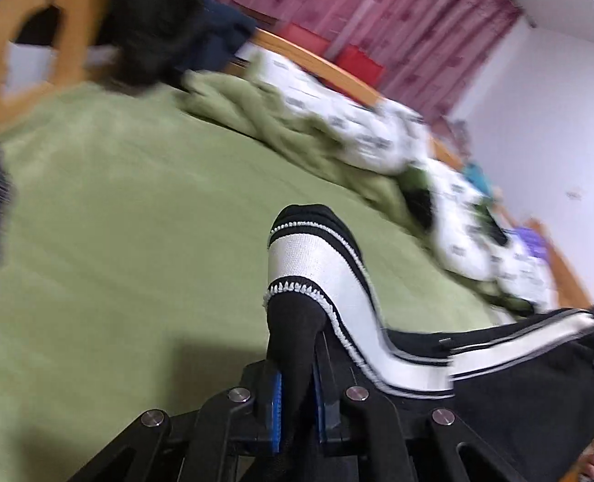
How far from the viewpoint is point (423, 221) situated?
2.467 feet

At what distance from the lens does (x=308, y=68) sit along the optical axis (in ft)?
2.704

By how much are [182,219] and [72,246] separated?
0.154 meters

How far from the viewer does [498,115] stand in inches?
71.88

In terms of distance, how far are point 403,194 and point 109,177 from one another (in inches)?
27.39

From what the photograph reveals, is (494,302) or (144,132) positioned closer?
(144,132)

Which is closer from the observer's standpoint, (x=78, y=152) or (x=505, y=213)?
(x=78, y=152)

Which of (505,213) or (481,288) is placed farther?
(505,213)

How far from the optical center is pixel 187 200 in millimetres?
391

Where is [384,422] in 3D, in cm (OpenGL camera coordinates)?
(2.2, -4.5, -5.8)

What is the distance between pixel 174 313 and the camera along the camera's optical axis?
25.8cm

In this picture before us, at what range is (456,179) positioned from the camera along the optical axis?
0.822m

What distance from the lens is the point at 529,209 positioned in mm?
1352

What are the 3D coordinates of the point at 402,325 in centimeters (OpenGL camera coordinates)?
(18.6, -14.6, -45.3)

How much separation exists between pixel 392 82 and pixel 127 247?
7.995ft

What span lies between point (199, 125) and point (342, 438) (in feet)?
2.194

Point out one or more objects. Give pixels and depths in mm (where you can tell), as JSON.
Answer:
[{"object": "pants", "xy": [323, 279]}, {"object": "bed", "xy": [116, 247], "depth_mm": 271}]

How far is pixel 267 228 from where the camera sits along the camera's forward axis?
44.3cm
